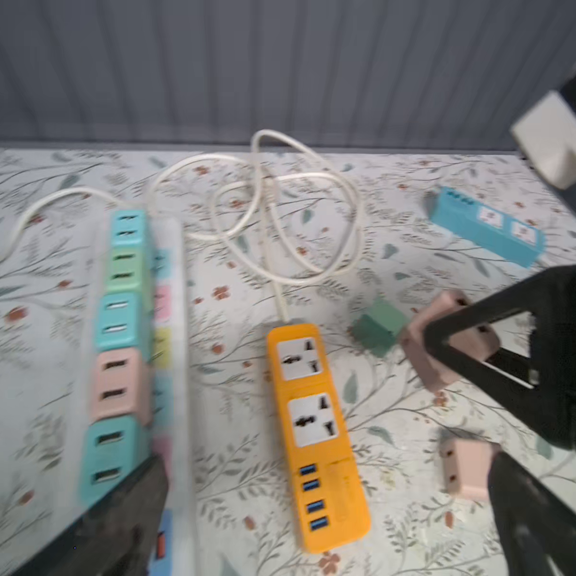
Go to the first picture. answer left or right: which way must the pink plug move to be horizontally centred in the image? left
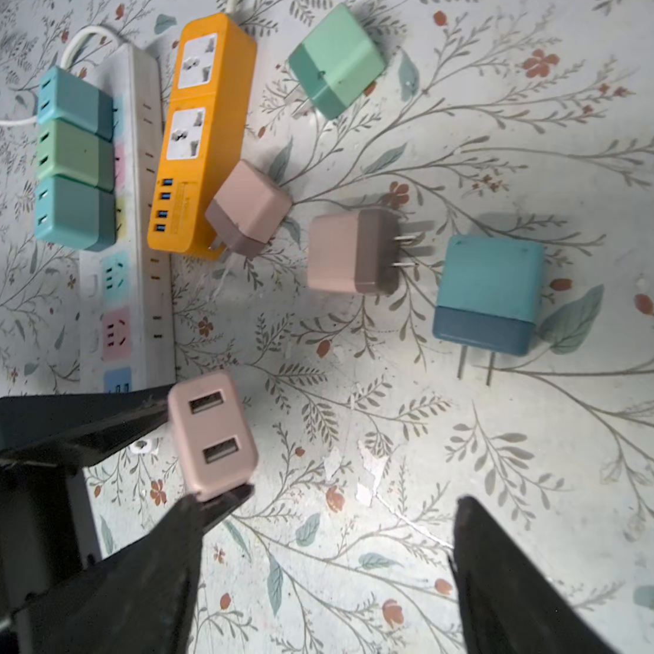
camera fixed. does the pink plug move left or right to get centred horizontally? right
